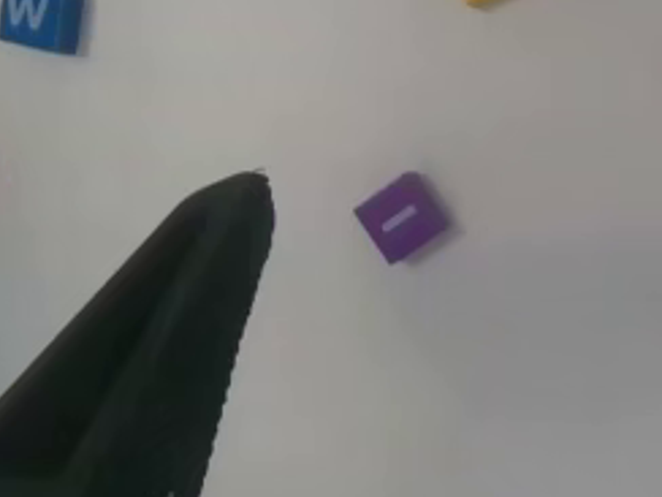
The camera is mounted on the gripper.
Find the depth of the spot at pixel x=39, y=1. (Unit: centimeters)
43 cm
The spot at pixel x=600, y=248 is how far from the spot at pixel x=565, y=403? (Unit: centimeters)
7 cm
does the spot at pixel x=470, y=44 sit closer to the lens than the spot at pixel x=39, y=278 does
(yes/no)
Yes
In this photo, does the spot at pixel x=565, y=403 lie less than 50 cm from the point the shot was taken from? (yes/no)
Yes
